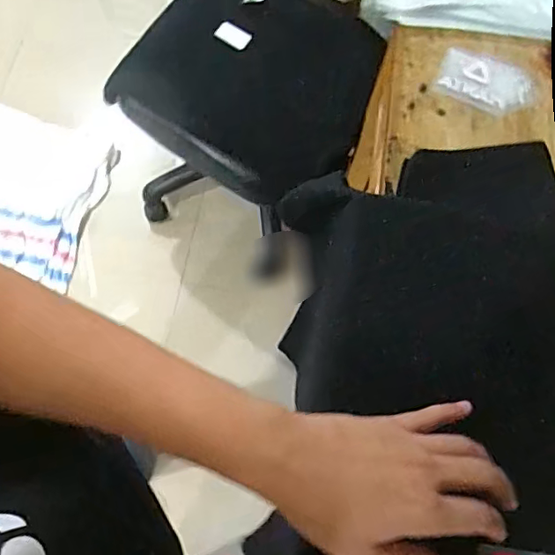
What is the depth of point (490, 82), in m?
0.65
